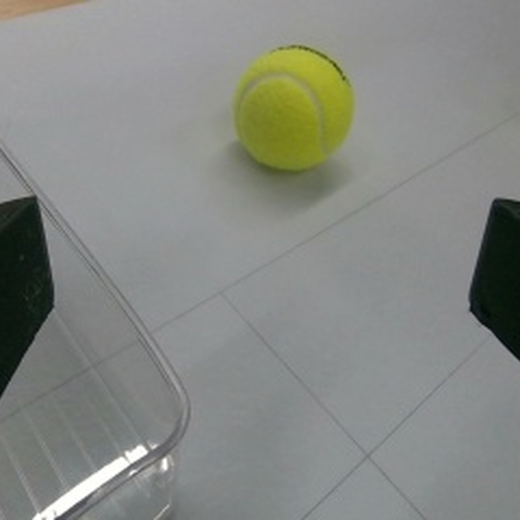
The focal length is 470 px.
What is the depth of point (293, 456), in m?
0.17
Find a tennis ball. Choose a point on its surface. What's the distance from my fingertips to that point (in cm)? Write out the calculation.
Where the fingertips would meet: pixel (252, 239), depth ≈ 10.8 cm
Tennis ball: pixel (293, 94), depth ≈ 23.0 cm
Ahead = object depth - fingertip depth = 23.0 - 10.8 = 12.2 cm
Right of the fingertips ≈ 2.5 cm
Down from the fingertips ≈ -7.7 cm
Total distance = sqrt(ahead^2 + right^2 + down^2) = sqrt(12.2^2 + 2.5^2 + (-7.7)^2) = 14.6 cm
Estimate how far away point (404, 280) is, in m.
0.23
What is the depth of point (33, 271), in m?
0.09
